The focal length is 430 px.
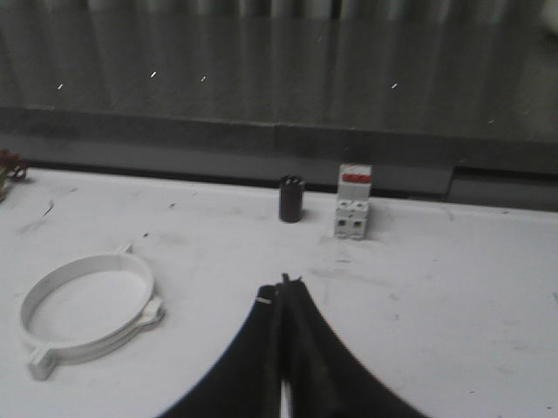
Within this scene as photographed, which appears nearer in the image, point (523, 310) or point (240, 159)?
point (523, 310)

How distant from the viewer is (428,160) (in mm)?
538

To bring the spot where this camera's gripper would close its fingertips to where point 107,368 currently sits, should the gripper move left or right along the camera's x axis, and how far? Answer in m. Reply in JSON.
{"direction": "left", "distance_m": 0.144}

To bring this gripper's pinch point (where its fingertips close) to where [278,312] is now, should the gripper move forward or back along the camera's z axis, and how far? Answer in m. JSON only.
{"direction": "back", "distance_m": 0.021}

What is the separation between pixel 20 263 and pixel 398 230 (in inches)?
16.97

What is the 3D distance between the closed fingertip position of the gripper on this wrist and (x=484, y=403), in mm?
295

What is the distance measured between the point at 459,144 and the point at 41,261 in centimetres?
49.7

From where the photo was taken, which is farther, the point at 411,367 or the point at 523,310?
the point at 523,310

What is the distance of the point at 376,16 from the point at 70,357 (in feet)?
3.381

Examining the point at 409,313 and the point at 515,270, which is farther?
the point at 515,270

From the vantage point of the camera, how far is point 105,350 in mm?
373

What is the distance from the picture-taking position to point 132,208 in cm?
56.2

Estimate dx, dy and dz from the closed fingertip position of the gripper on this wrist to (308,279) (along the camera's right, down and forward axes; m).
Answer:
(0.030, 0.052, 0.334)

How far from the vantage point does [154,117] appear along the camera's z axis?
56.7 centimetres

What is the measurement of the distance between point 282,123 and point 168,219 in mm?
189

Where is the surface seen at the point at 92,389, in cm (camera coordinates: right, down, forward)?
(-14.7, 15.3, 34.6)

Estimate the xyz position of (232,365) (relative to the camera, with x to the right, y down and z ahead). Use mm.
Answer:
(-8, 29, 76)

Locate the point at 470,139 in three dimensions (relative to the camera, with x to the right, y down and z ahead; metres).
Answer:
(0.229, -0.070, 0.511)

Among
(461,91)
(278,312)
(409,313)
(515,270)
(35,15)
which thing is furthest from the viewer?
(35,15)

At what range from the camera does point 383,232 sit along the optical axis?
514 mm

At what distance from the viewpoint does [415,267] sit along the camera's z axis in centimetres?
46.4

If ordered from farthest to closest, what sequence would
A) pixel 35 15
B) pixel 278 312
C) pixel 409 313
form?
pixel 35 15
pixel 409 313
pixel 278 312

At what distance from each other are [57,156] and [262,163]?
30.8cm

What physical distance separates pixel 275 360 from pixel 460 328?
0.369 metres

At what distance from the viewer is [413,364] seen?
1.189 feet

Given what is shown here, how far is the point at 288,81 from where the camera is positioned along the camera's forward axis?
683 millimetres

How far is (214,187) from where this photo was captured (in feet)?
1.978
